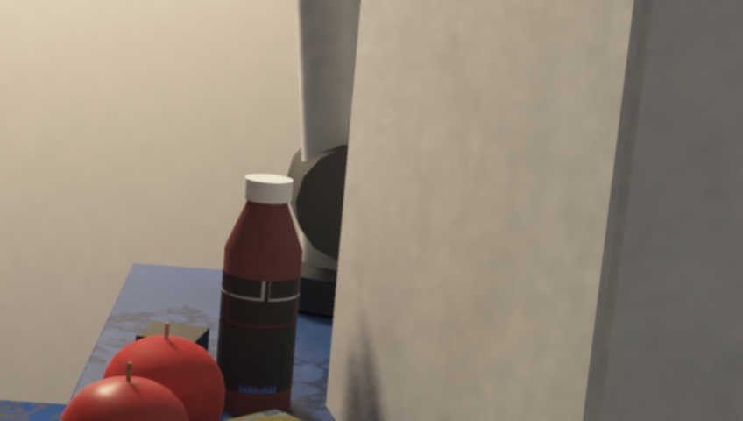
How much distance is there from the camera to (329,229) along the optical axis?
1149mm

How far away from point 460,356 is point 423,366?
0.191 ft

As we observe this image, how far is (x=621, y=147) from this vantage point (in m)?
0.537

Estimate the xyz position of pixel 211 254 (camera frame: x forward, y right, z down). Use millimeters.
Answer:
(3130, -342, 95)

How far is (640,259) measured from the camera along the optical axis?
0.539 m

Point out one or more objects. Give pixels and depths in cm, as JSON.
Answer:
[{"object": "bottle", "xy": [260, 300], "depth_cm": 90.1}]

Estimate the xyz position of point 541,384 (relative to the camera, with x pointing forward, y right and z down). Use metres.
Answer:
(0.597, 0.070, 0.071)

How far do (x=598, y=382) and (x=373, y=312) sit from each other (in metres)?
0.306

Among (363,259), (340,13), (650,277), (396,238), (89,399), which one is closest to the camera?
(650,277)

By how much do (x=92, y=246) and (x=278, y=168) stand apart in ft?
1.408

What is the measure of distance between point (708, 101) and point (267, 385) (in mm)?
450

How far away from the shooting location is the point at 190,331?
95.1 cm

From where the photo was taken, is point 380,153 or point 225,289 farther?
point 225,289

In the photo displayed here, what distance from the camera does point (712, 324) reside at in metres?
0.552

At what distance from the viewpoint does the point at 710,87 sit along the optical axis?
532 millimetres

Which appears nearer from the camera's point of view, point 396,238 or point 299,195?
point 396,238

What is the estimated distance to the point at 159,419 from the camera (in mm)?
742

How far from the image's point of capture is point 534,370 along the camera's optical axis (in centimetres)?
60.4
